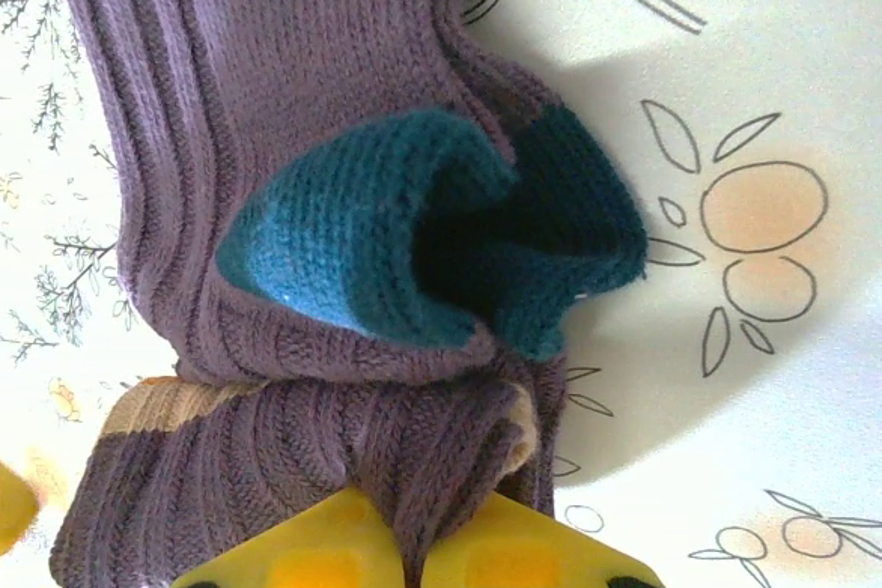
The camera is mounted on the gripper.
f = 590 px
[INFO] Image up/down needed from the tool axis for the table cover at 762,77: up
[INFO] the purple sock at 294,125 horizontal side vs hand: left
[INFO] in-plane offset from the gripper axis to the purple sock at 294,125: left 0.7 in / up 2.2 in
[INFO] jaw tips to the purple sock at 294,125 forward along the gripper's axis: 0.9 in
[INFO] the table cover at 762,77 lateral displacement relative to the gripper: right 1.5 in
